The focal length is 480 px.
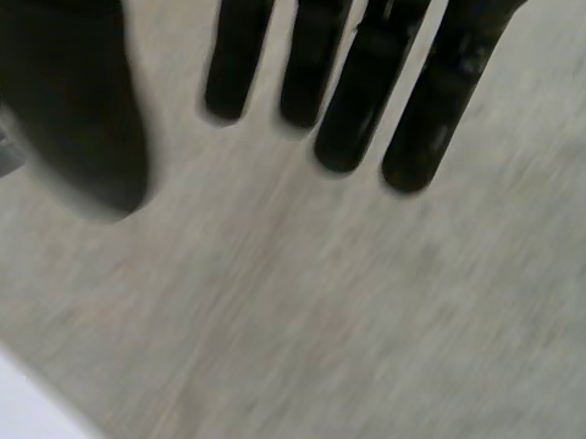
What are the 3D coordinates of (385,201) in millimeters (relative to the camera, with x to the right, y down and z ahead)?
(107, -21, 574)

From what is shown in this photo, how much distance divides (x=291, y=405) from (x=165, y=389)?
168 millimetres

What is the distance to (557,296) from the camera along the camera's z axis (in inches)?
19.70

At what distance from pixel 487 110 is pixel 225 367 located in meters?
0.433

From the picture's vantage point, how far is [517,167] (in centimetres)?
53.6

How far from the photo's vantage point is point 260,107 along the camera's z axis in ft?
2.140

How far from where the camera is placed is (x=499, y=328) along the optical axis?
0.510 metres

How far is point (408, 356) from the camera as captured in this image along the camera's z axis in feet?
1.744

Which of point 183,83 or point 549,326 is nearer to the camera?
point 549,326

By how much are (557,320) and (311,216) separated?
277mm

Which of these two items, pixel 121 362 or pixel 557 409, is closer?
pixel 557 409

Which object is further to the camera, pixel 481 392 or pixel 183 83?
pixel 183 83

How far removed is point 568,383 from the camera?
483 mm

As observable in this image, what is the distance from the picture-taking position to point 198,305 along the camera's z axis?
2.038 feet

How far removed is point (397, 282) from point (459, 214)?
0.334 feet

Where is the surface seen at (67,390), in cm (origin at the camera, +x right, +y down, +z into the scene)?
(-31.4, 23.9, 65.6)

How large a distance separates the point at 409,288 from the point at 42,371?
1.733 ft

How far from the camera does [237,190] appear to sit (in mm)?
637

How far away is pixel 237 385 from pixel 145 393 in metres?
0.131

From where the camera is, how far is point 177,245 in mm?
649

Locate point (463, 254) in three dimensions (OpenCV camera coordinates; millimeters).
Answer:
(182, 37, 535)
